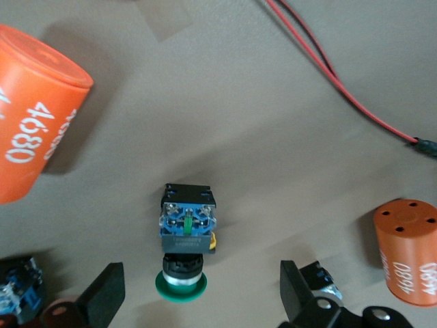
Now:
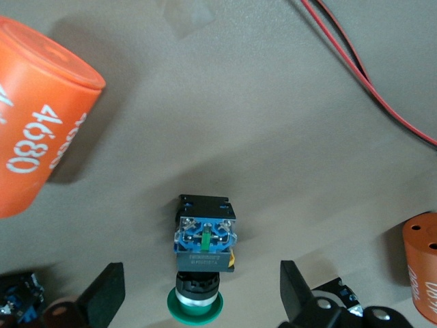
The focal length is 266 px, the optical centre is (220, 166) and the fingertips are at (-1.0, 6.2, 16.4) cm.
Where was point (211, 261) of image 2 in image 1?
[193, 243]
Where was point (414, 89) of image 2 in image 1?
[379, 85]
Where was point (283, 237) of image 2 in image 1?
[263, 223]
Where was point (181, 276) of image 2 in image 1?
[167, 257]
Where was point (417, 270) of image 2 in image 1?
[386, 252]
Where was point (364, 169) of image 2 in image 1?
[337, 159]
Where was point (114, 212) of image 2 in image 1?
[105, 200]
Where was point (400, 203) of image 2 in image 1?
[372, 191]
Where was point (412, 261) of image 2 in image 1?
[382, 244]
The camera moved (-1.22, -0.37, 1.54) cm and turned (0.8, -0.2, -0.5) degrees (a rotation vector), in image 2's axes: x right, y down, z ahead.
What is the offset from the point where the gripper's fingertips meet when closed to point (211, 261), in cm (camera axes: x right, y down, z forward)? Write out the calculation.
Same point in image 1: (193, 243)
Lens distortion: small
With the camera's turn undone = (193, 243) rotated by (-0.8, 0.2, 0.5) degrees = (193, 247)
Parallax in x = 193 - 211 = -18 px
Pixels from centre = 193 - 220 = -27 px
Depth = (focal length * move right - pixels from centre * move ahead) / parallax = (266 * (-1.22) - (-27) * 1.54) / (-18) = (-324.52 - (-41.58)) / (-18) = -282.94 / (-18) = 15.7 cm
Right of the camera = (x - centre x) * depth / focal length = (211 - 220) * 15.7 / 266 = -0.5 cm
Down from the camera = (y - centre y) * depth / focal length = (261 - 166) * 15.7 / 266 = 5.6 cm
From the fingertips = (right, down, depth) - fingertips = (-0.5, 5.6, 15.7) - (-1.0, 6.2, 16.4) = (0.5, -0.6, -0.7) cm
If I closed now, would that point be between the fingertips? yes
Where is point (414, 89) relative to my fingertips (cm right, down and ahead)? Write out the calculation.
Same point in image 1: (379, 85)
Lens distortion: small
With the camera's turn undone = (379, 85) rotated by (-0.8, 0.2, 0.5) degrees = (380, 90)
Parallax in x = 380 - 414 = -34 px
Pixels from centre = 380 - 220 = 160 px
Depth = (focal length * move right - pixels from centre * move ahead) / parallax = (266 * (-1.22) - 160 * 1.54) / (-34) = (-324.52 - 246.4) / (-34) = -570.92 / (-34) = 16.8 cm
Right of the camera ≈ 12.4 cm
Down from the camera ≈ -4.9 cm
From the fingertips = (right, down, depth) - fingertips = (12.4, -4.9, 16.8) - (-1.0, 6.2, 16.4) = (13.4, -11.1, 0.4) cm
If I closed now, would that point be between the fingertips? no
